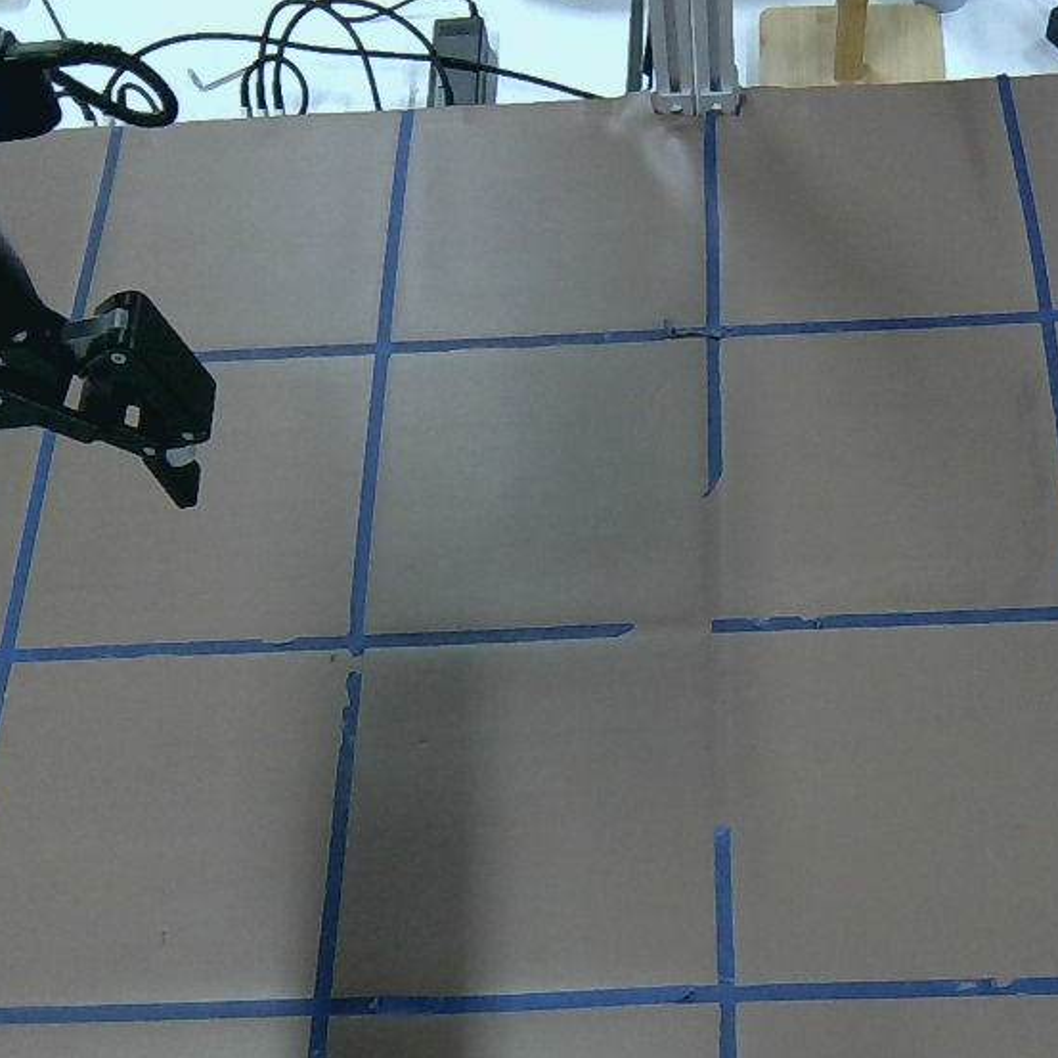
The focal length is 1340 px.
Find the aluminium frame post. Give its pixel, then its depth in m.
(689, 4), 0.973 m
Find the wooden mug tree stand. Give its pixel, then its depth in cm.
(854, 39), 114.1 cm
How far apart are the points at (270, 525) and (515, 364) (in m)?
0.21
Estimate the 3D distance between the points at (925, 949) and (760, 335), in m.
0.46
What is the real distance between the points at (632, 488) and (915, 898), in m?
0.34
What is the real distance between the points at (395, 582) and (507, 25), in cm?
61.8
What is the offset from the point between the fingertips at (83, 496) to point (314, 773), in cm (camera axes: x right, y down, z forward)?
1.5, 14.5, 29.6
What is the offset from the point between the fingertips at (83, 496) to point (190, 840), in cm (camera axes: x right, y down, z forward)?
-5.7, 18.5, 27.5
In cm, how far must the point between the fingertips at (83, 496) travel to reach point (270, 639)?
34.3
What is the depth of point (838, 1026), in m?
0.78
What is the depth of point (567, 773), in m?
0.85
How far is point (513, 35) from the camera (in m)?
1.23
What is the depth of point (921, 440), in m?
0.94
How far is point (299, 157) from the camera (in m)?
1.08
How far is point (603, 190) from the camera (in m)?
1.04
